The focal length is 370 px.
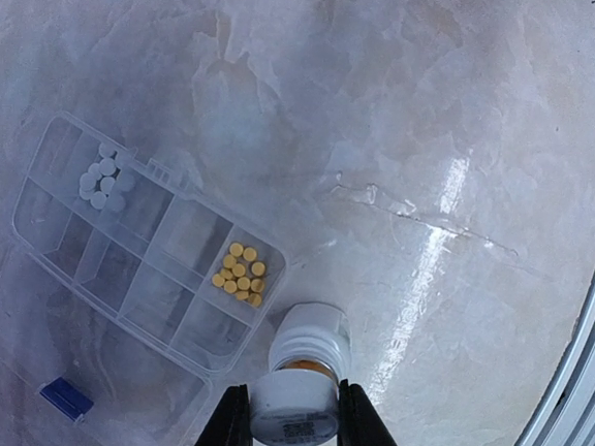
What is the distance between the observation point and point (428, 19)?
0.141 m

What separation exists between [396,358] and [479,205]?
0.077m

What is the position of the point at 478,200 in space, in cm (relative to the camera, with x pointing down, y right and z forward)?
(-1.0, 8.0, 14.7)

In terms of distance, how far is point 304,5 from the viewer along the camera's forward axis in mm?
142

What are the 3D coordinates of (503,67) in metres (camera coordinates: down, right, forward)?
(-0.072, 0.097, 0.141)

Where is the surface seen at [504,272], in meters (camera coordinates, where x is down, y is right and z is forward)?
(0.023, 0.095, 0.149)

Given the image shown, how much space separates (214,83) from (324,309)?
0.105 metres

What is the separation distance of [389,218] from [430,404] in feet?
0.308

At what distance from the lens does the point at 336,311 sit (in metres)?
0.147

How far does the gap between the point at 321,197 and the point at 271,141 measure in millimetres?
31

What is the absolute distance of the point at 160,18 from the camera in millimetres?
144

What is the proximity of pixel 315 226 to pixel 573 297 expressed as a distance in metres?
0.141

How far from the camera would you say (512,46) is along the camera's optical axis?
0.140m

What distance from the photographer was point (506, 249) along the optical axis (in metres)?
0.148

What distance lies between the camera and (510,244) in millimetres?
148

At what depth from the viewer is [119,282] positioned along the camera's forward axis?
154mm

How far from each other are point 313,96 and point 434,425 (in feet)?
0.548

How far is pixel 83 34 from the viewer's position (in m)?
0.145
